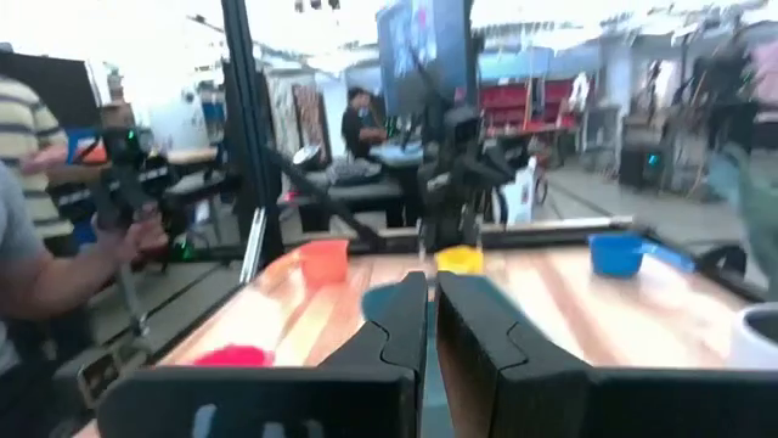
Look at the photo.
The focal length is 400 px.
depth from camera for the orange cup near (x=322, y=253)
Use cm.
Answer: ~70.1 cm.
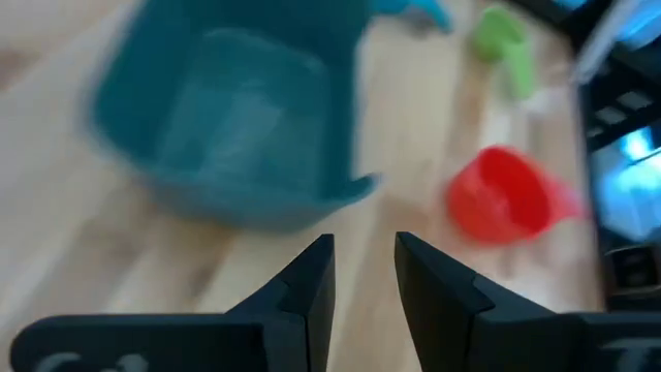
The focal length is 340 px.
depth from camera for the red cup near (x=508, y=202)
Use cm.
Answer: ~30.6 cm.
